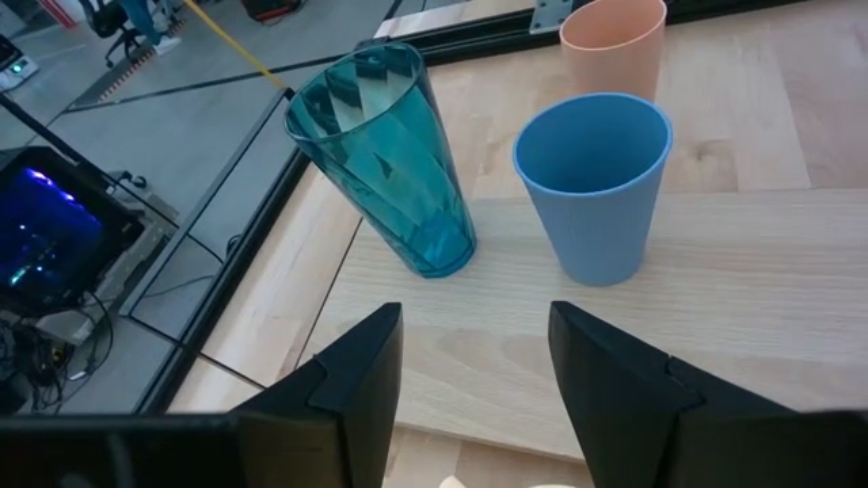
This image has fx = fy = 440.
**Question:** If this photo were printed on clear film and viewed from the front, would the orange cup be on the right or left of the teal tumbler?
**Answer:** Right

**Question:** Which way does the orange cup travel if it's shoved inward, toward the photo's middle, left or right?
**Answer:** Left

